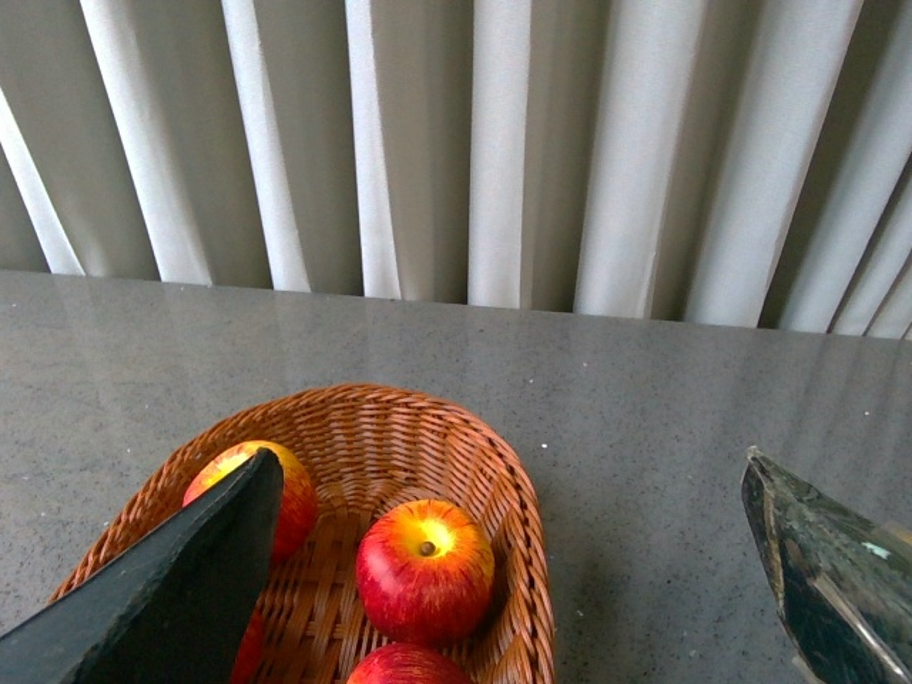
how far forward along the tool axis is the wicker basket seen at column 378, row 448 relative to the finger tips
Report lengths in cm. No need to be exact. Leave out the unit.
25

Does reaching the wicker basket seen at column 378, row 448 mean moving the hand left or right?
left

